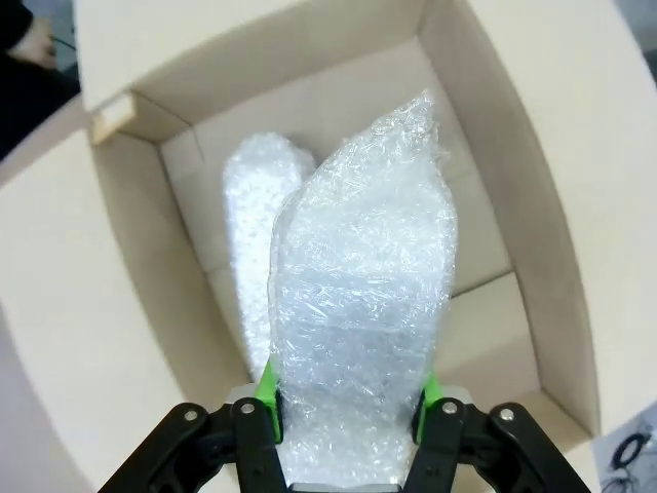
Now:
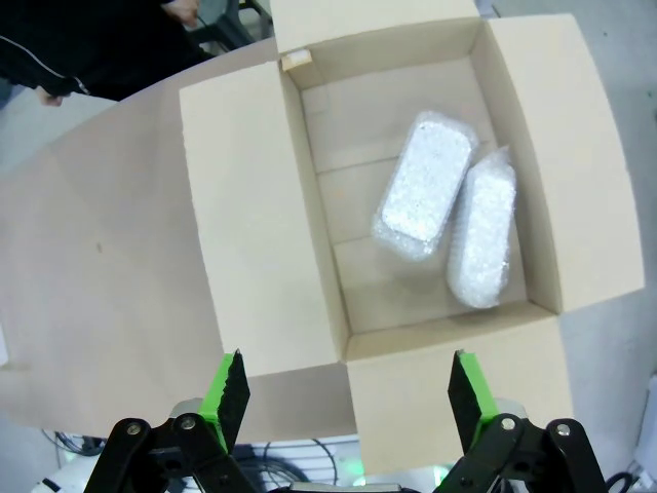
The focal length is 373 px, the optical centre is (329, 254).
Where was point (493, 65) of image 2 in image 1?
[464, 49]
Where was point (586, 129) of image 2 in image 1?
[634, 151]
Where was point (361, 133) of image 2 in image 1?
hidden
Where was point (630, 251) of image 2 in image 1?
out of view
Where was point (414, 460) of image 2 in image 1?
out of view
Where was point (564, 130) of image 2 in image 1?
[604, 161]
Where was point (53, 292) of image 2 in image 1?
out of view
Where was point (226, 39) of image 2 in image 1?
hidden
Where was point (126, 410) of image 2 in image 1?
out of view
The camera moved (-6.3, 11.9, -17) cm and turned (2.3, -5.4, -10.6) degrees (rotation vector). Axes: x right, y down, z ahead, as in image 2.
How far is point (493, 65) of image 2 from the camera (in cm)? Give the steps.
In image 1: (464, 49)
Lens distortion: too large to triangulate
Estimated depth ~ 37.8 cm
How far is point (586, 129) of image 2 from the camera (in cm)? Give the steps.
In image 1: (634, 151)
Lens distortion: too large to triangulate
Estimated depth ~ 33.1 cm
